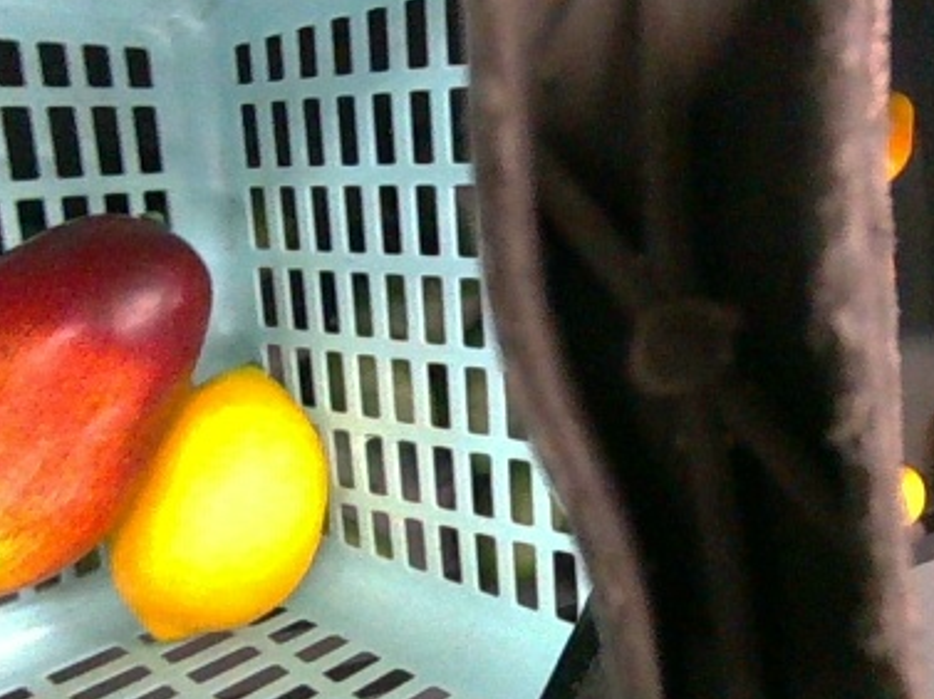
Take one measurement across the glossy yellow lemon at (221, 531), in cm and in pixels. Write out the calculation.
Actual size ≈ 8.6 cm
Edges: (165, 641), (291, 396)
Size in pixels = √((291 - 165)² + (641 - 396)²) = 276 px
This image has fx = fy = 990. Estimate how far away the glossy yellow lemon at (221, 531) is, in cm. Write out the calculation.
Depth = focal length × actual size / size in pixels = 990 × 8.6 / 276 = 30.8 cm
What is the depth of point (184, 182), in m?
0.320
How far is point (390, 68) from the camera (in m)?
0.286
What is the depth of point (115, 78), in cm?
30.4
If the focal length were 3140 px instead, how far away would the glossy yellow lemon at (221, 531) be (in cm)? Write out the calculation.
Depth = focal length × actual size / size in pixels = 3140 × 8.6 / 276 = 97.8 cm
